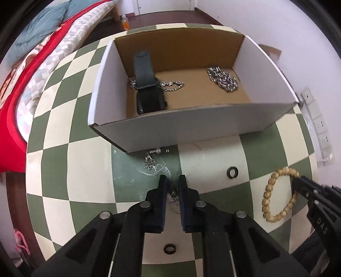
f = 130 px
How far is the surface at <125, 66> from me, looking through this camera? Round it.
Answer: Approximately 15 cm
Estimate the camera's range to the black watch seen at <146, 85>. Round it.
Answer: Approximately 11 cm
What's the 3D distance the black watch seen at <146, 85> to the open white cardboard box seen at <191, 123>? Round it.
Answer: Approximately 6 cm
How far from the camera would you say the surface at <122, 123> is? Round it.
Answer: Approximately 7 cm
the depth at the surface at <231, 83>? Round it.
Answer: Approximately 16 cm
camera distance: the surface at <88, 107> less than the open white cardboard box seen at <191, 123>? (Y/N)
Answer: N
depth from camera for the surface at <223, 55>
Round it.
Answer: Approximately 15 cm
